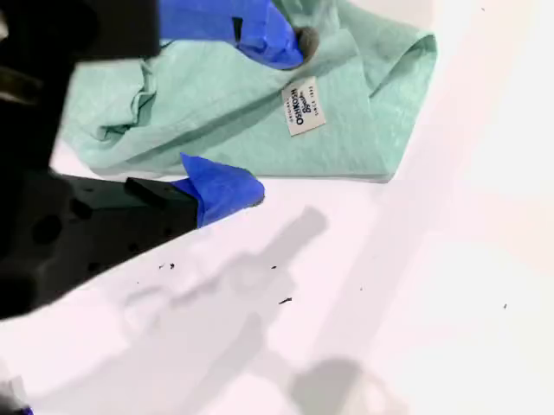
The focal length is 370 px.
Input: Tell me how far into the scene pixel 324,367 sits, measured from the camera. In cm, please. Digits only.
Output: 16.7
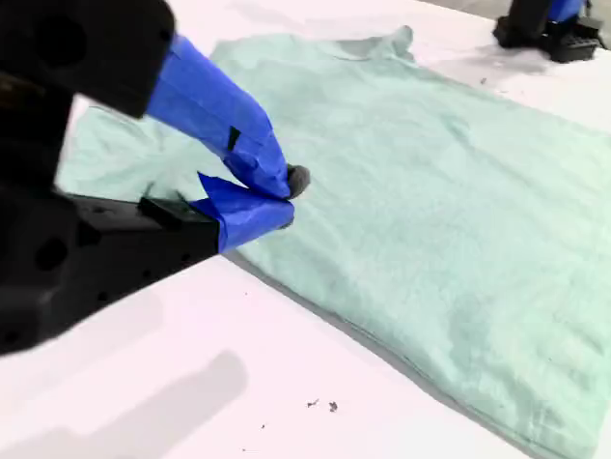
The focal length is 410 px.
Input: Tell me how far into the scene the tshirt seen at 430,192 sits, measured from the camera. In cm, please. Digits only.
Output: 20.8
